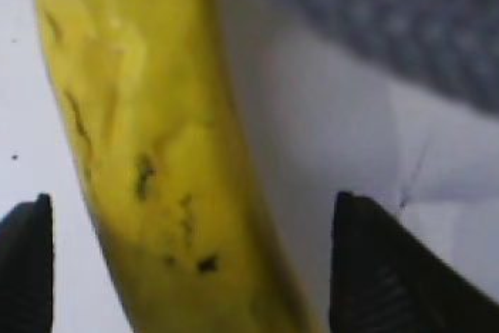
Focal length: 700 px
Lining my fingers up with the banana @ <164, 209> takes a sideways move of 0.4 cm to the left.
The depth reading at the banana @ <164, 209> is 11.1 cm.
